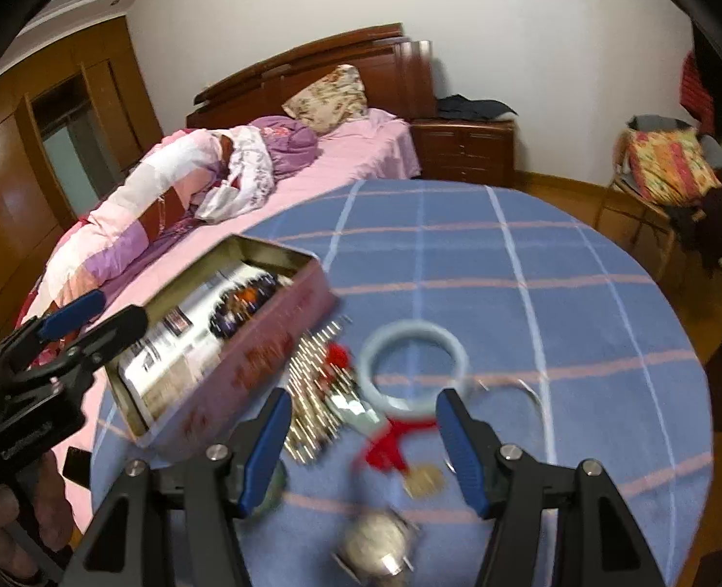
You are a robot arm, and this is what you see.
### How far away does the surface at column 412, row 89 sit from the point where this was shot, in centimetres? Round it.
I'd say 132 cm.

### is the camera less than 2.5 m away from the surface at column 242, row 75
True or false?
true

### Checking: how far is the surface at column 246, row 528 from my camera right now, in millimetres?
About 130 mm from the camera.

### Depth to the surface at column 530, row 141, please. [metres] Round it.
1.45 m from the camera.

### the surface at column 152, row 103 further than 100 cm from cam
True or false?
true

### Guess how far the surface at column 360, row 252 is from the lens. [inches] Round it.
Estimated at 12 in.

